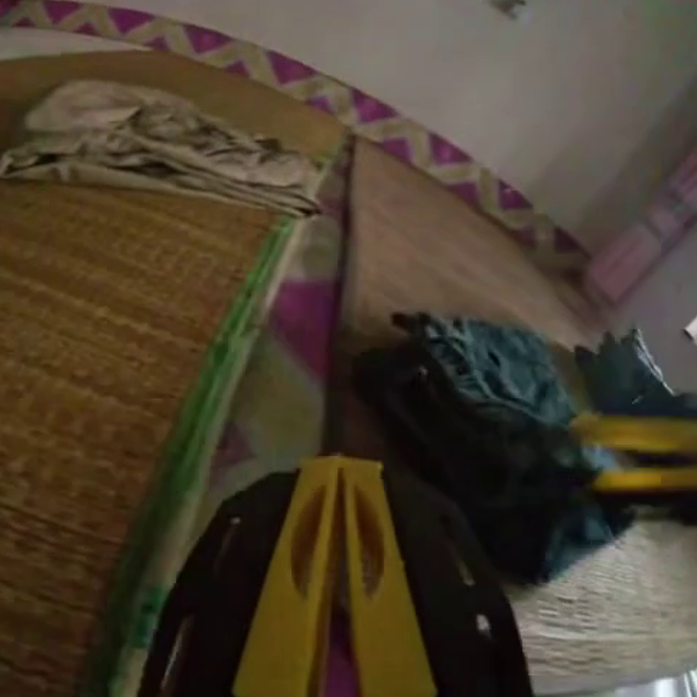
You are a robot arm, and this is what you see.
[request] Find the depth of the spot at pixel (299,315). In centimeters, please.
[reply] Around 57.9 centimetres.
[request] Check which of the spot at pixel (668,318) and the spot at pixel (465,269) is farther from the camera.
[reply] The spot at pixel (668,318).
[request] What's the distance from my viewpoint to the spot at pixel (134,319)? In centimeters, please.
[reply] Around 38.5 centimetres.
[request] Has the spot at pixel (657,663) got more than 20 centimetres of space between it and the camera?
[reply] Yes.
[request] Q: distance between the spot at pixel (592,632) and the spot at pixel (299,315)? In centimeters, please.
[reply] Around 59.8 centimetres.
